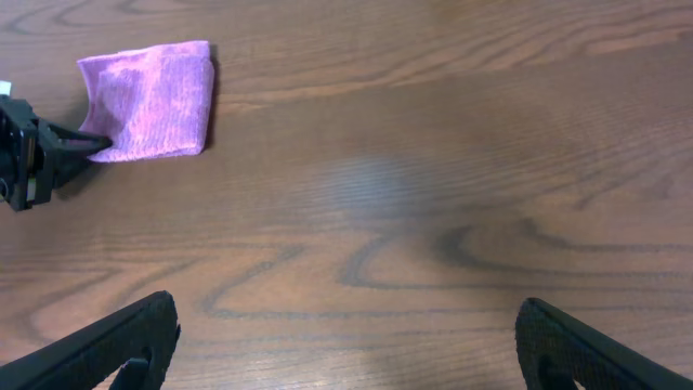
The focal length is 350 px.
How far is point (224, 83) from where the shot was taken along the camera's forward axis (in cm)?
44.6

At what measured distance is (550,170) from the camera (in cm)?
34.2

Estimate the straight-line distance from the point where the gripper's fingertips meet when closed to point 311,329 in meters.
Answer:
0.23

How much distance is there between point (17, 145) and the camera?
1.048 feet

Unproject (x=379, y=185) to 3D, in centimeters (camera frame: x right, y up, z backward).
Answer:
(3.7, 0.8, -35.8)

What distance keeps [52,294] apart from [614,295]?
528mm

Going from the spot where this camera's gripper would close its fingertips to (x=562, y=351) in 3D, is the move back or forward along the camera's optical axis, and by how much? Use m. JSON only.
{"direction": "back", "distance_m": 0.019}

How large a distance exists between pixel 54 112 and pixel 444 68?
0.51 metres

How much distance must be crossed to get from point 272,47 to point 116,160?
0.773ft

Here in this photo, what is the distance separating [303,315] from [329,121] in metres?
0.21

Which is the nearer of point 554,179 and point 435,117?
point 554,179

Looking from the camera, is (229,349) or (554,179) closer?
(229,349)

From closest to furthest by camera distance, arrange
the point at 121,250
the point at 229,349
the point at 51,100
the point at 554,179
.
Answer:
the point at 229,349
the point at 554,179
the point at 121,250
the point at 51,100

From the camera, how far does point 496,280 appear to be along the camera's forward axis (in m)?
0.31

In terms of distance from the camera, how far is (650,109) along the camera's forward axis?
0.35m

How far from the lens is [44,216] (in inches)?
15.63

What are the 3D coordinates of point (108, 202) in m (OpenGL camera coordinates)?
(-0.265, -0.010, -0.394)

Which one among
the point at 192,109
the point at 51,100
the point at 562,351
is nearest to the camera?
the point at 562,351

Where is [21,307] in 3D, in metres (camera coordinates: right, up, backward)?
(-0.328, -0.116, -0.355)

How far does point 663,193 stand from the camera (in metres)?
0.32

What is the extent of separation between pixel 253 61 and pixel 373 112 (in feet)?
0.59

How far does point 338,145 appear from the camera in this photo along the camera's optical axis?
15.13 inches

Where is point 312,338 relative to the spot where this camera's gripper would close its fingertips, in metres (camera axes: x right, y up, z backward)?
(-0.027, -0.092, -0.212)

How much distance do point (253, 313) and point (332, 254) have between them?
9.0 cm

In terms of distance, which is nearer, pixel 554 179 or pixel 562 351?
pixel 562 351

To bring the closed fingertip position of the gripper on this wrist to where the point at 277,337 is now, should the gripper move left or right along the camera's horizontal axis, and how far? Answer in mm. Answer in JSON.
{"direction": "left", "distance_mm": 58}

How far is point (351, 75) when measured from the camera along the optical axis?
1.390 ft
